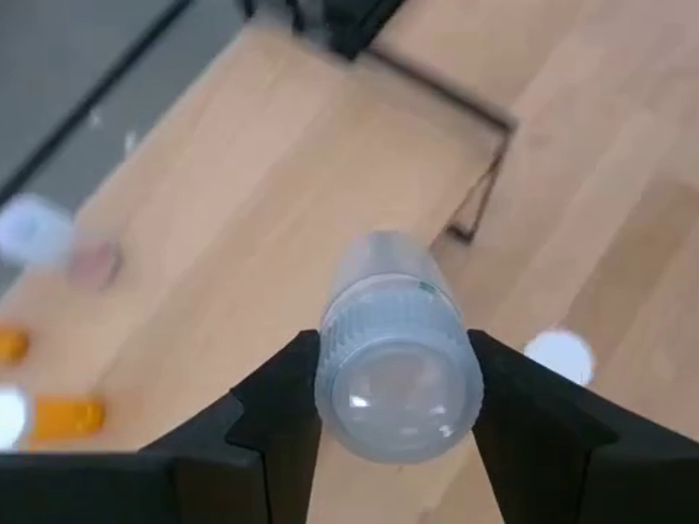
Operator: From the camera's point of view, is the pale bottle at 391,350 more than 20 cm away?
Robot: no
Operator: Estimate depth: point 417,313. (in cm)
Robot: 8.6
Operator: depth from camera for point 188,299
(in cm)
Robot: 27.4
